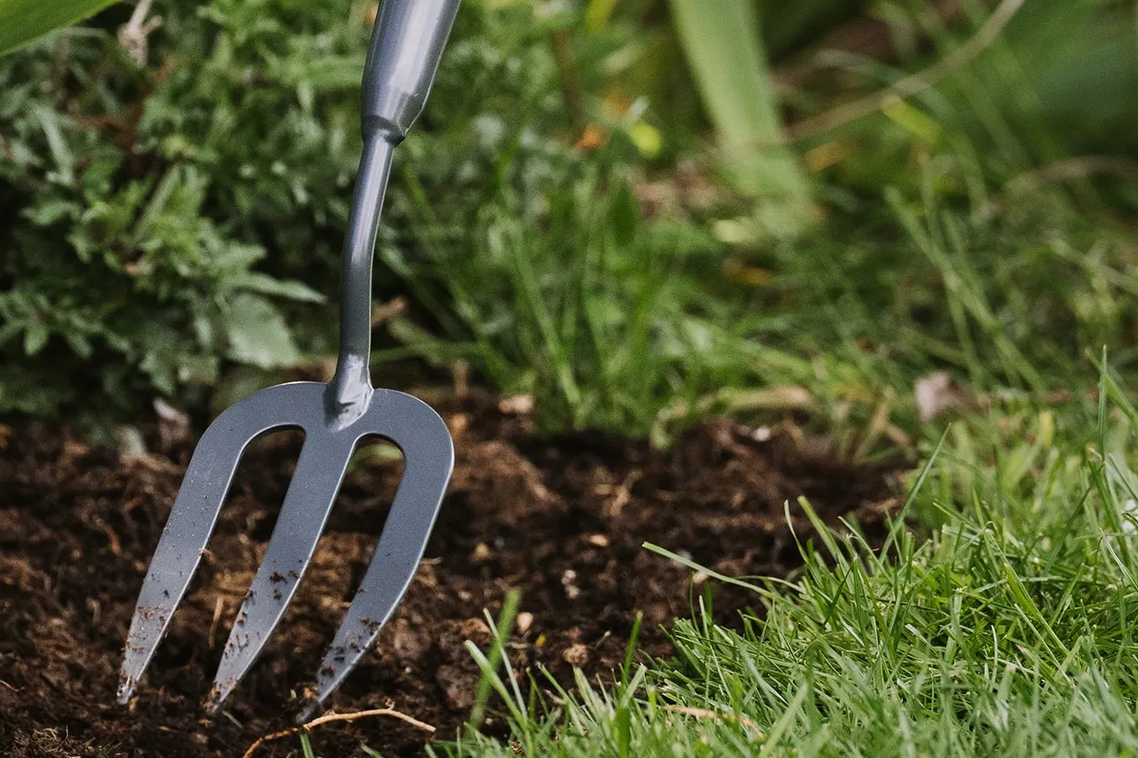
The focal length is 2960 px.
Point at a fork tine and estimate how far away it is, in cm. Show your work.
Pixel: (203, 513)
Edges: (117, 703), (286, 383)
Size in the image = sqrt((286 - 117)**2 + (703 - 383)**2) = 362 px
Actual size ~ 9.8 cm
Distance from the camera = focal length * actual size / size in the image = 2960 * 9.8 / 362 = 80.1 cm
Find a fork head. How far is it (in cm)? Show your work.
Pixel: (297, 527)
Edges: (117, 691), (433, 409)
Size in the image = sqrt((433 - 117)**2 + (691 - 409)**2) = 424 px
Actual size ~ 11.4 cm
Distance from the camera = focal length * actual size / size in the image = 2960 * 11.4 / 424 = 79.6 cm
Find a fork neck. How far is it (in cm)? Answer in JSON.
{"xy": [406, 79], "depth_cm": 79.1}
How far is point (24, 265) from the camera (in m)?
0.981
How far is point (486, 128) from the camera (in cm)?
107.7
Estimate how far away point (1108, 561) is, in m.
0.824
